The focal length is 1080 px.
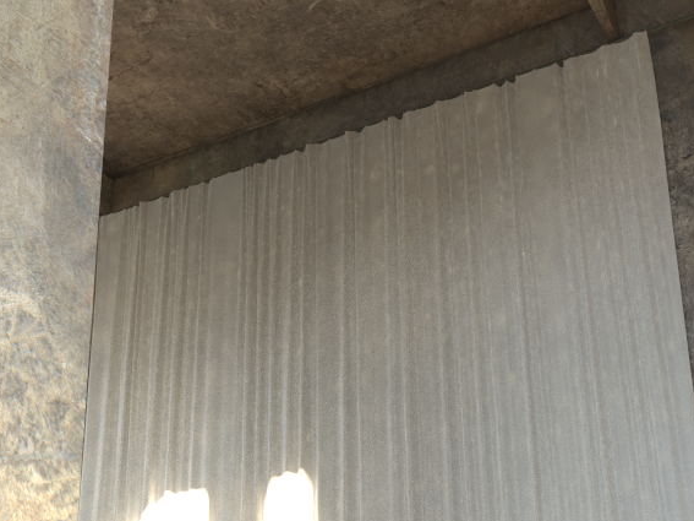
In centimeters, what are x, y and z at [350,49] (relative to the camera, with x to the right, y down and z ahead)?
(3, -248, 1337)

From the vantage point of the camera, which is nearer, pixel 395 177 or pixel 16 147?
pixel 16 147

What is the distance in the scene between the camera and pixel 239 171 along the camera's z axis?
14362mm

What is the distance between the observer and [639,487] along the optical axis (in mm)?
10105

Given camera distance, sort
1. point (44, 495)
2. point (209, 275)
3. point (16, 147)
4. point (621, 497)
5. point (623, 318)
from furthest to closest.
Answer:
point (209, 275) > point (623, 318) > point (621, 497) > point (16, 147) > point (44, 495)

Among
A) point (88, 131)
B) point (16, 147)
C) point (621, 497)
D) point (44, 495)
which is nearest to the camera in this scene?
point (44, 495)

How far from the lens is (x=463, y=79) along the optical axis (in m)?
13.3

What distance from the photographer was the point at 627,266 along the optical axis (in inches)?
438

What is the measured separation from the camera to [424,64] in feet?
44.8

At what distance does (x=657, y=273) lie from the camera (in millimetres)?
10915

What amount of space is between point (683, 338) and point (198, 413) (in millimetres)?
5791

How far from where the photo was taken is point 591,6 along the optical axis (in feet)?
39.2

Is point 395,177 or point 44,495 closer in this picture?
point 44,495

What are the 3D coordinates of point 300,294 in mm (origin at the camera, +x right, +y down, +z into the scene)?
(-563, 420, 13067)

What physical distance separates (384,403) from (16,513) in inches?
362

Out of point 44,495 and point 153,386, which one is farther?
point 153,386

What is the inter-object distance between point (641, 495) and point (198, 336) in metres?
5.97

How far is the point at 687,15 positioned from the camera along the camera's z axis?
12159 millimetres

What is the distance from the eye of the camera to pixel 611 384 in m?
10.7

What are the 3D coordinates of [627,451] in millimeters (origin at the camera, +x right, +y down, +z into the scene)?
(2694, 1831, 10286)

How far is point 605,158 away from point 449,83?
2473 mm

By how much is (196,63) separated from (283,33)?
3.92 ft

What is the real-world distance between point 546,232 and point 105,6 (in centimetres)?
848
